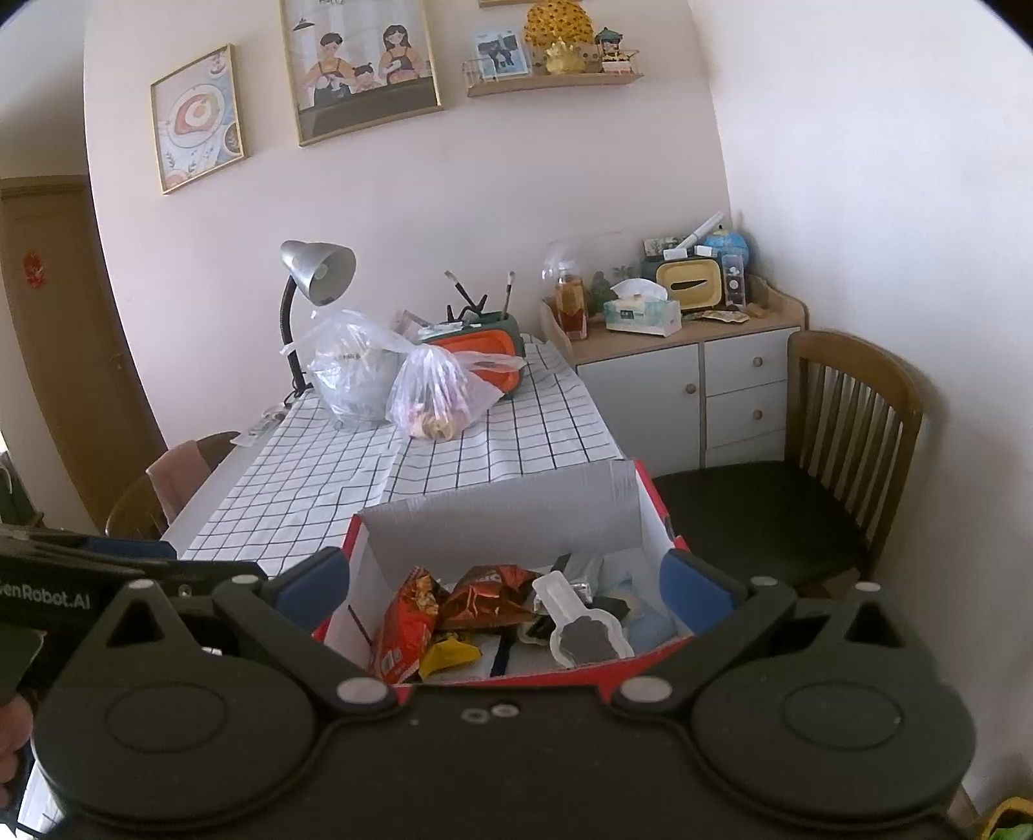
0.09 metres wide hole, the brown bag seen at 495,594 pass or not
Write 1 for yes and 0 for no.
1
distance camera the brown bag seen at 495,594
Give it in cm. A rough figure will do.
38 centimetres.
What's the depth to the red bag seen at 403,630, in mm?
344 millimetres.
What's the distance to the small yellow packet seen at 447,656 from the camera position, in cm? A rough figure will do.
35 centimetres.
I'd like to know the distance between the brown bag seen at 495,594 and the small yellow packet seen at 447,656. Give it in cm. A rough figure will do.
7 centimetres.
